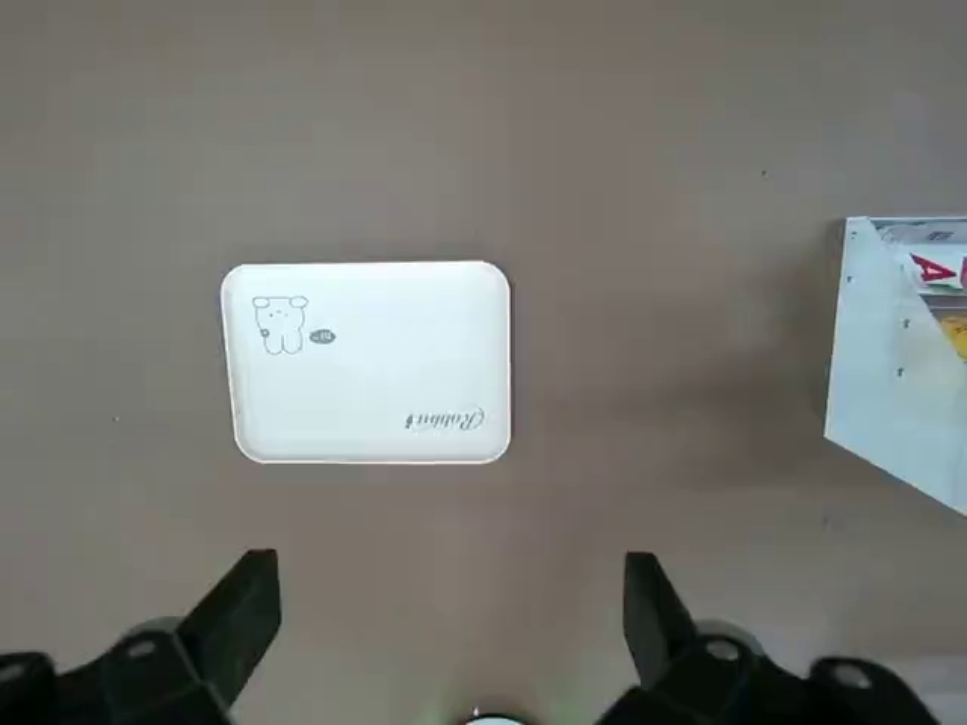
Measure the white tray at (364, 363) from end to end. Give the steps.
True size ≈ 31.2 cm
Opposite edges: (227, 362), (509, 362)
Size in pixels = 509 − 227 = 282 px
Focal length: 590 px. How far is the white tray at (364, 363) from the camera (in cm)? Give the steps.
Distance = focal length × true size / size in pixels = 590 × 31.2 / 282 = 65.3 cm
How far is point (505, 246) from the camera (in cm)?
61.5
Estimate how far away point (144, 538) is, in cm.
69.3
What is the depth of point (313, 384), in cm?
64.8
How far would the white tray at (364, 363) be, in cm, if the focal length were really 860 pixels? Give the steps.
Distance = focal length × true size / size in pixels = 860 × 31.2 / 282 = 95.1 cm
